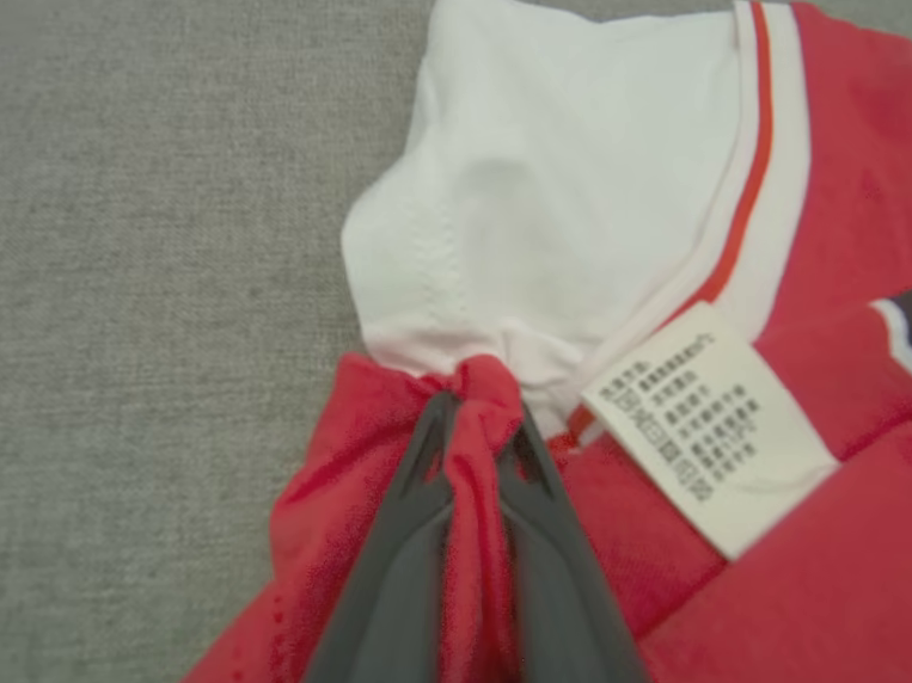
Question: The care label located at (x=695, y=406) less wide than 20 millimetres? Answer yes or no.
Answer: no

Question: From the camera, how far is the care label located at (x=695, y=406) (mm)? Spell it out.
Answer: eighty-nine millimetres

